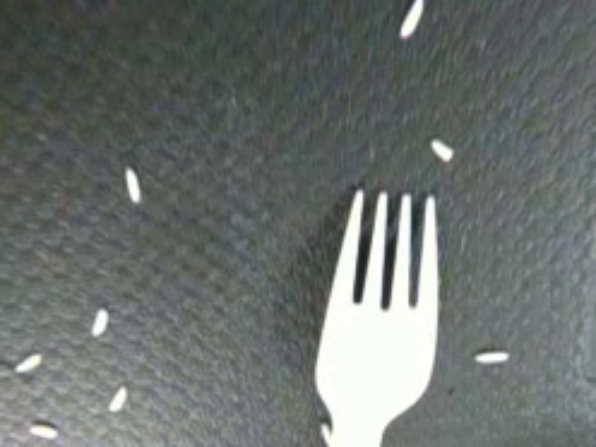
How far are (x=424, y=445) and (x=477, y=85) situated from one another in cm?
9.0

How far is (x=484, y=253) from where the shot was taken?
0.175 m

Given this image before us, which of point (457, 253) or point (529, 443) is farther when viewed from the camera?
point (529, 443)

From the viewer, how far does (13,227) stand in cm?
16.9

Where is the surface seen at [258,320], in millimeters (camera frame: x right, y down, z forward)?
(-9, 23, 180)

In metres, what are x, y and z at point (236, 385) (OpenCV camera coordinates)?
(-0.015, 0.039, 0.186)

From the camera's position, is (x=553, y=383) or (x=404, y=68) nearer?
(x=404, y=68)

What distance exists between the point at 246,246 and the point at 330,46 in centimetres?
4.6

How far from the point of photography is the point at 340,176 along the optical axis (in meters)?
0.168

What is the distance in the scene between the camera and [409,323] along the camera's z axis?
0.173 metres

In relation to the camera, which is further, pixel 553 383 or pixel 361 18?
pixel 553 383

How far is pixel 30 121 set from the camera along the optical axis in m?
0.161

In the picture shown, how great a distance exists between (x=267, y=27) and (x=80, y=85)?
0.040 metres

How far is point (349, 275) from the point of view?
17.2 cm

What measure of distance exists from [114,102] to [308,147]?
0.041 m

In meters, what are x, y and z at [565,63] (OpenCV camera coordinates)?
(0.053, -0.032, 0.161)

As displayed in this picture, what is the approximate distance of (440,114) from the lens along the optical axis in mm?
163

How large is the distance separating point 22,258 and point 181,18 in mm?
64

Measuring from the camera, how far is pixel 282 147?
0.165 m

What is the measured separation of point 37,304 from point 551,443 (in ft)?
0.429

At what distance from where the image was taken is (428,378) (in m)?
0.184
